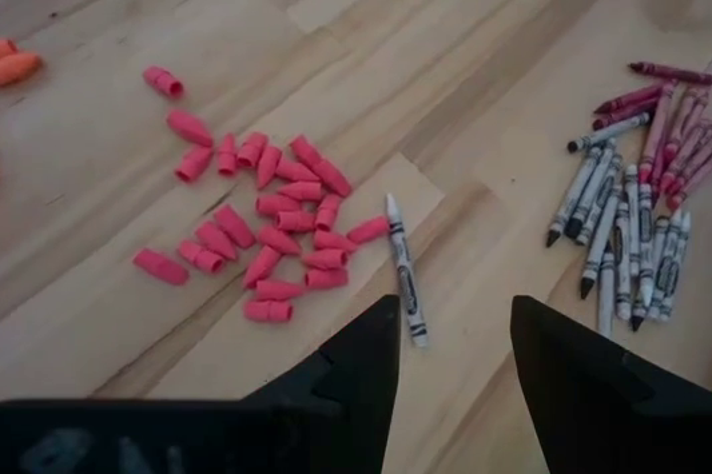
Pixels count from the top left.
- Suppose a light puff of air blows the grey-white crayon at (394, 216) slightly toward the camera's left. Do the grey-white crayon at (394, 216) and the grey crayon at (632, 123) end up further apart or closer together?
= further apart
- If the grey crayon at (632, 123) and the grey-white crayon at (394, 216) were both pushed leftward across the camera's view, which of the grey crayon at (632, 123) or the grey-white crayon at (394, 216) would be in the lead?
= the grey-white crayon
